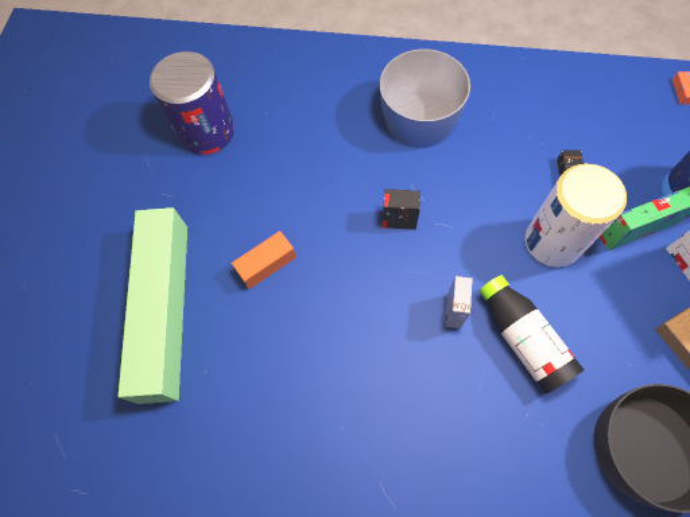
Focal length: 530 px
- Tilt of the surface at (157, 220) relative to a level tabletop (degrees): 0
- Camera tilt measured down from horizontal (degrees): 68
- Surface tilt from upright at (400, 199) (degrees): 89
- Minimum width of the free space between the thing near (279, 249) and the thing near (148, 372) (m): 0.061
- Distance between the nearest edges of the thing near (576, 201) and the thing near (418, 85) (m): 0.143
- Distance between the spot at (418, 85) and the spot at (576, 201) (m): 0.287
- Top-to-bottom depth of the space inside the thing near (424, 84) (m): 0.066
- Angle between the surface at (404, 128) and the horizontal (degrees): 82
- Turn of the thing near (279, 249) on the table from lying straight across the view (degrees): 36
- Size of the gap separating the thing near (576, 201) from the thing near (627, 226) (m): 0.022
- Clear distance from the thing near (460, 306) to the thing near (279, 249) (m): 0.180
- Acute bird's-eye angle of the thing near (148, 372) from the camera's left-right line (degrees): 86
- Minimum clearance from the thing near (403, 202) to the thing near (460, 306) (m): 0.088
